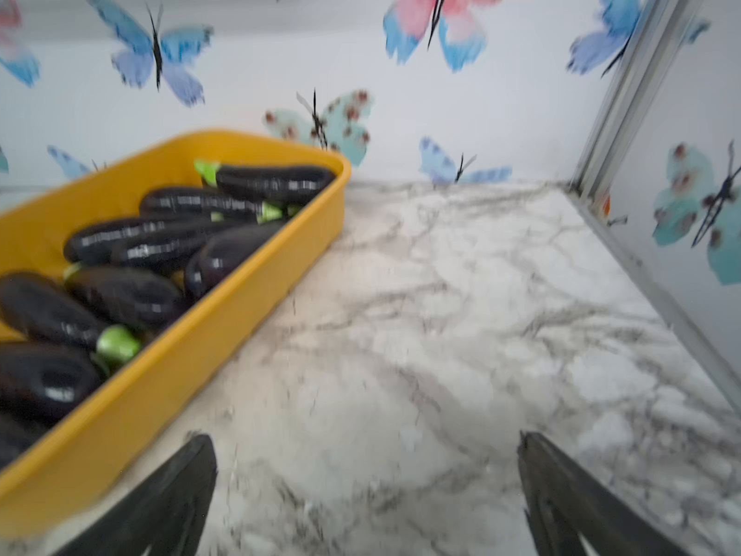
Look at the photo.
Along the gripper's pointing direction, would the yellow bin at x=67, y=470 lie beyond a 0.05 meters advance? Yes or no? No.
how far r the fingers from the dark eggplant at x=28, y=302
Roughly is fine. The fingertips are 0.29 meters from the dark eggplant at x=28, y=302.
how far sideways is the yellow bin at x=67, y=470 from the tool tip
Roughly is fine. Maybe 0.14 meters to the left.
